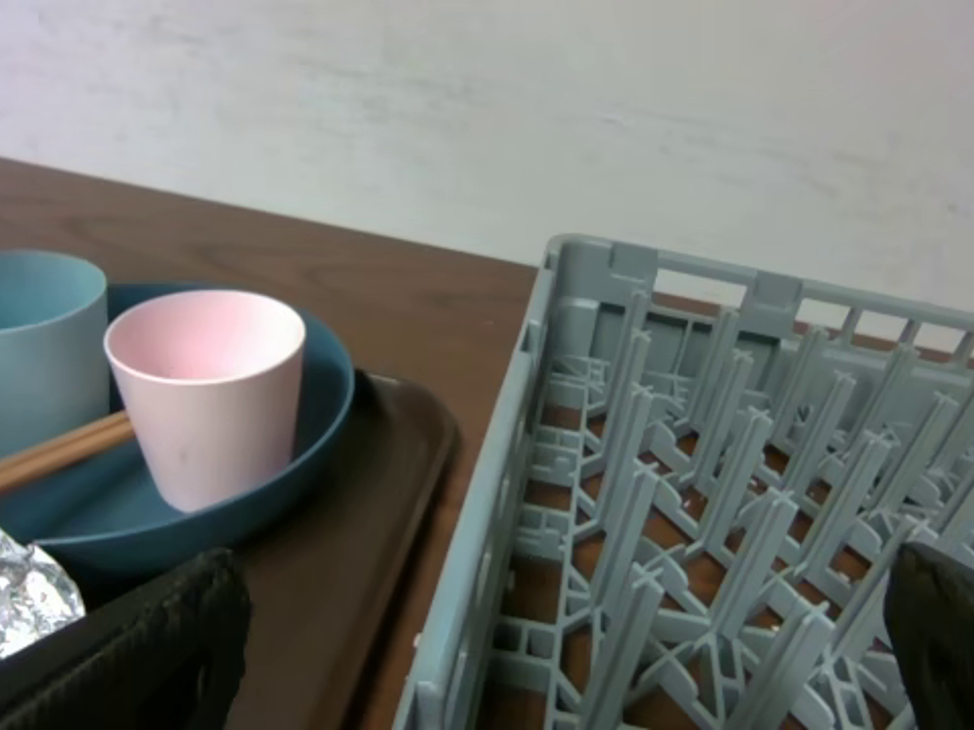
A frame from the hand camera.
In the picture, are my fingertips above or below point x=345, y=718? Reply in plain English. In the picture, the fingertips are above point x=345, y=718.
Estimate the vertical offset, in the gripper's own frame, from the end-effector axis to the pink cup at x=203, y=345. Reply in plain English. Shift 1.9 inches down.
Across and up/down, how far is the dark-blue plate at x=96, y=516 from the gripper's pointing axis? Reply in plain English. Go 7.9 inches left and 4.3 inches down.
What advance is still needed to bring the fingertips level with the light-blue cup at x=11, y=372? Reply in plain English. About 6.2 inches.
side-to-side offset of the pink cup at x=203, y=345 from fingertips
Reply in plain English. About 6.4 inches left, I think.
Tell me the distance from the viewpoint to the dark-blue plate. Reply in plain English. The depth is 11.2 inches.
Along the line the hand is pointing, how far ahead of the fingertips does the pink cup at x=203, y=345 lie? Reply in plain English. About 8.1 inches, forward only.
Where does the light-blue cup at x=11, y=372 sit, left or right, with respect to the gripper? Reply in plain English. Left, no doubt.
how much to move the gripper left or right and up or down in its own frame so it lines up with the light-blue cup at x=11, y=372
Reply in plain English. You'd move 8.4 inches left and 1.5 inches down.
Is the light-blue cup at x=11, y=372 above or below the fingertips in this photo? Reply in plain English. The light-blue cup at x=11, y=372 appears above the fingertips in the photo.
